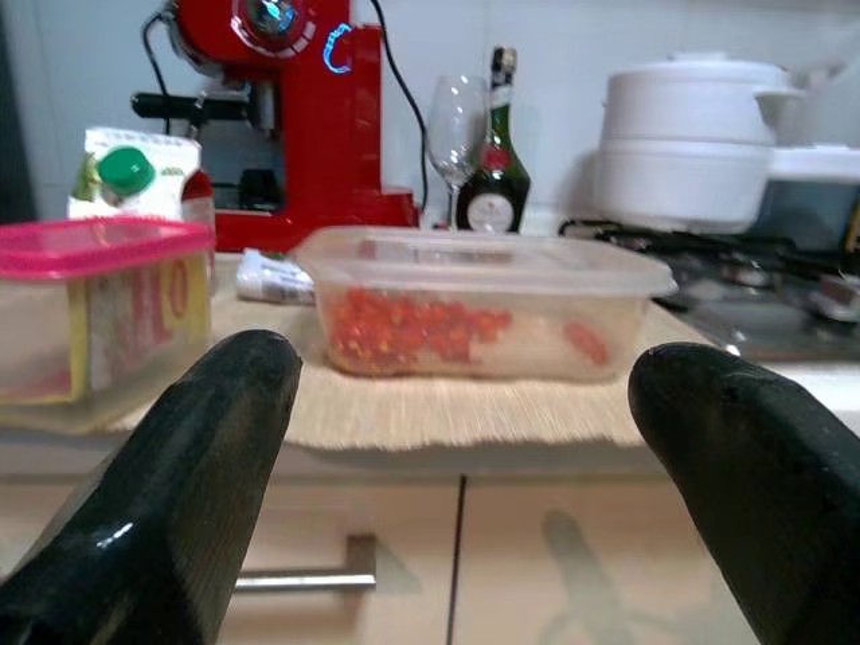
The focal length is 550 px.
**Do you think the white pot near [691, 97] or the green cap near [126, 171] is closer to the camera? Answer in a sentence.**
The white pot near [691, 97] and the green cap near [126, 171] differ in depth, and the closer of them is the green cap.

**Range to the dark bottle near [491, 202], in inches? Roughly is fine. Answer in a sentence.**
The estimated depth of the dark bottle near [491, 202] from the camera is 27 inches.

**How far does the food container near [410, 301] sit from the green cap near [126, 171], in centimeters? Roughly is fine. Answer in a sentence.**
The green cap near [126, 171] and the food container near [410, 301] are 20 centimeters apart.

